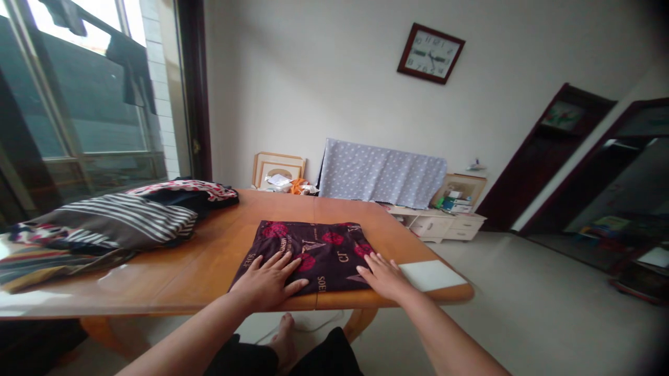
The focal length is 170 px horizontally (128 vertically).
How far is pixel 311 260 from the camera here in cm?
45.5

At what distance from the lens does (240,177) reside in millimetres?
1763

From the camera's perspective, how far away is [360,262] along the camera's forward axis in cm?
47.7

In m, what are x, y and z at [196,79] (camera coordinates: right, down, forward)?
(-0.913, -0.991, 1.099)

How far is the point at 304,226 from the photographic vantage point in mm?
625

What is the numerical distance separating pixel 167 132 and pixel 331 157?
1.279 meters

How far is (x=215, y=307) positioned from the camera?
262mm

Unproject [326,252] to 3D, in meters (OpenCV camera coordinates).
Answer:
(-0.028, 0.236, 0.493)

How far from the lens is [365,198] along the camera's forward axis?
175.6cm

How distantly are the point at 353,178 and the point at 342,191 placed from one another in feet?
0.681

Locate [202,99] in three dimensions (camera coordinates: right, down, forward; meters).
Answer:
(-0.951, -0.884, 1.191)

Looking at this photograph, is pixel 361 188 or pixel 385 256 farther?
pixel 361 188

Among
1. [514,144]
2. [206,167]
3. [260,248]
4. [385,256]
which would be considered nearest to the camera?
[260,248]

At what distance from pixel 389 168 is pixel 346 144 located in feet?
1.749

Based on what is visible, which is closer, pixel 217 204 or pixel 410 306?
pixel 410 306

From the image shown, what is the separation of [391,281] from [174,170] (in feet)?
6.360

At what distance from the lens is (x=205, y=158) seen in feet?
4.637

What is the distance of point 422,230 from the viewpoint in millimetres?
1954

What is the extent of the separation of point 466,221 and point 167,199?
2635 millimetres

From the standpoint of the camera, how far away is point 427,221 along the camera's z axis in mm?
1910

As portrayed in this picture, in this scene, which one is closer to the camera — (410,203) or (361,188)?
(361,188)

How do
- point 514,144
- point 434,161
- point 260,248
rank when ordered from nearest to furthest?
point 260,248, point 434,161, point 514,144

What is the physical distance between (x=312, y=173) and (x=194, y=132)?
102.4 cm
